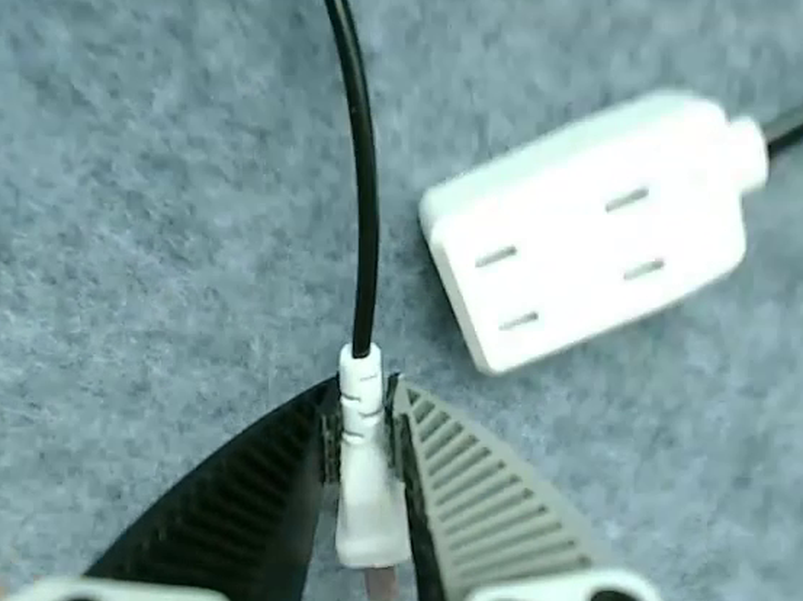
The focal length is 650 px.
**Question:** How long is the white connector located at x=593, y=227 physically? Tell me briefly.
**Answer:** 58 millimeters end to end.

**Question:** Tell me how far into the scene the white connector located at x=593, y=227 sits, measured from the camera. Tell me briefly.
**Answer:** 105 millimeters or so.

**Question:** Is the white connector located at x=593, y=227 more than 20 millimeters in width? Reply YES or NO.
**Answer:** YES

